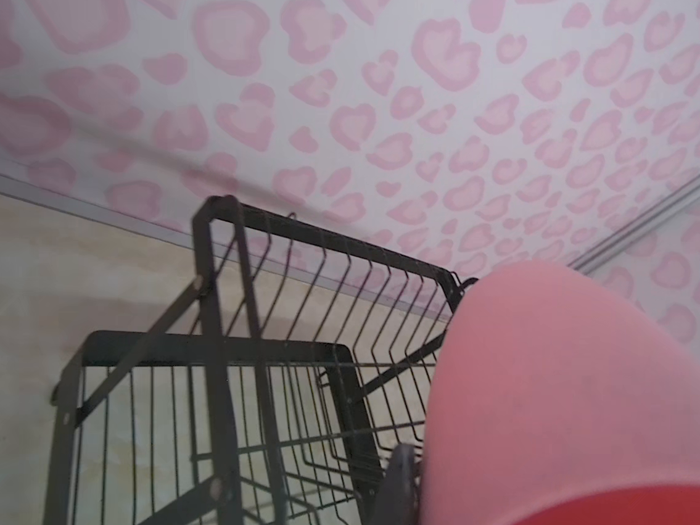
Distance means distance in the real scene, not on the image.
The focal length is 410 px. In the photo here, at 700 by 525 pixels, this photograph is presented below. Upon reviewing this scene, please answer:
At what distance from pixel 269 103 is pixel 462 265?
1.559 ft

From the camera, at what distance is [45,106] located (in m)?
0.439

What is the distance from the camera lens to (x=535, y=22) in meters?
0.442

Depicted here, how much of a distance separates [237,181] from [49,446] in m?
0.299

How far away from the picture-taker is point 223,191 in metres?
0.554

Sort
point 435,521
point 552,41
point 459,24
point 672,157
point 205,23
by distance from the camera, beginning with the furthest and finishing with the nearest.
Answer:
point 672,157
point 552,41
point 459,24
point 205,23
point 435,521

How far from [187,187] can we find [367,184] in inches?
8.90

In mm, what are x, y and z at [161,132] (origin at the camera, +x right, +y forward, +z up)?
(-198, 478, 133)

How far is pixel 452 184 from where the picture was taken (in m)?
0.617

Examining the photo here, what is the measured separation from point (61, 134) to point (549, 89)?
567 mm

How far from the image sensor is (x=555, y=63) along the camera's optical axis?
0.487m

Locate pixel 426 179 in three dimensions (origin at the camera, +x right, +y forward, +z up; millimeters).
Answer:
(116, 598, 116)

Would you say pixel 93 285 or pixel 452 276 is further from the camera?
pixel 93 285

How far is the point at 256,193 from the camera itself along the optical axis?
56.5 cm

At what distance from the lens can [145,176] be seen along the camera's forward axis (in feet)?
1.696

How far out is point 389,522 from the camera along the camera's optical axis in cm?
7.2

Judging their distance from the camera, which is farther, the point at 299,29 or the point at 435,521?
the point at 299,29
